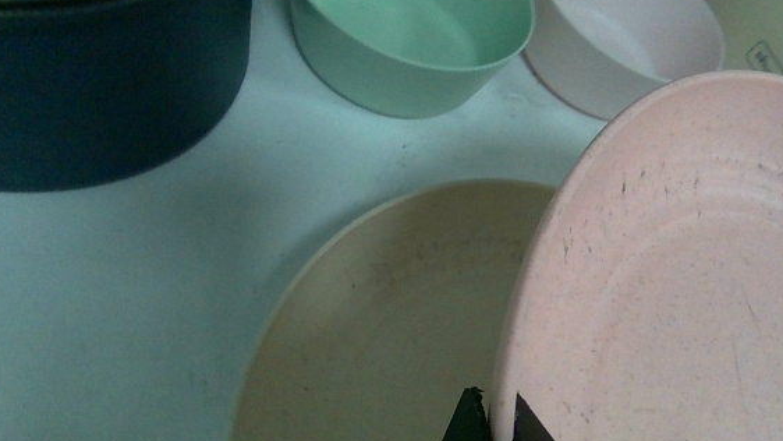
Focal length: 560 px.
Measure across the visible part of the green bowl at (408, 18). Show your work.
True size ~ 11.4 cm
Edge pixels: (291, 27), (532, 27)
Size in pixels = 532 - 291 = 241 px
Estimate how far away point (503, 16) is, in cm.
28.5
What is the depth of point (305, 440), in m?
0.174
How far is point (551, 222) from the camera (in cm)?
10.2
